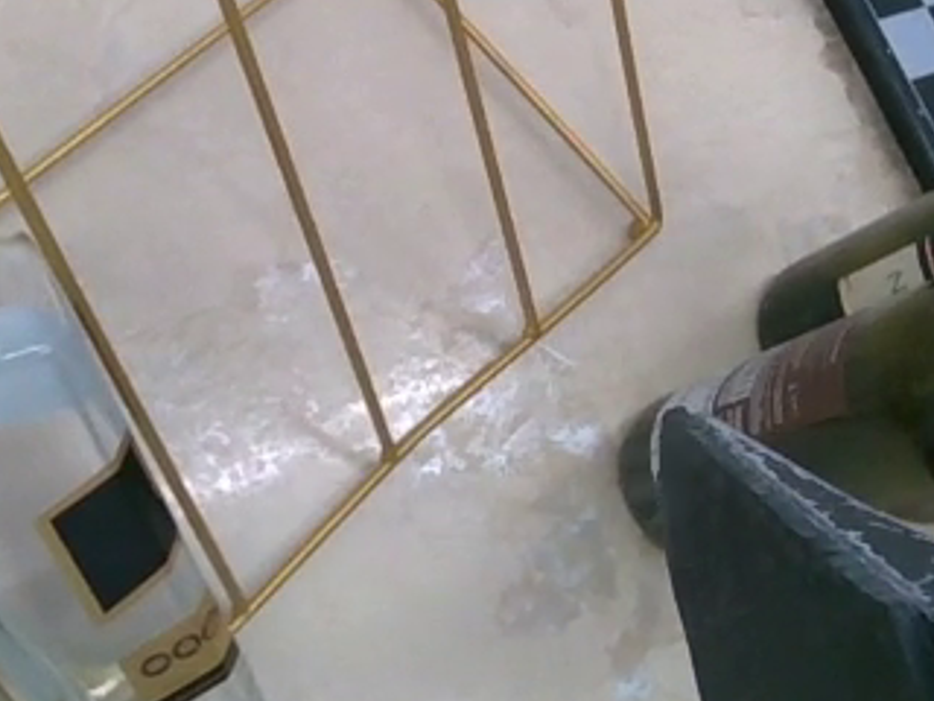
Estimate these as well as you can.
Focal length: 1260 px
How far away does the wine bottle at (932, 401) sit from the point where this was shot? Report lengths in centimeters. About 37.3 cm from the camera.
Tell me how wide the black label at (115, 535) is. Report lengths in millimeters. 30 mm wide.
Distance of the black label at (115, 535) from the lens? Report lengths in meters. Roughly 0.345 m.
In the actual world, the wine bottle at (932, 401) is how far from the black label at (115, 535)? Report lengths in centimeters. It's about 24.2 cm.
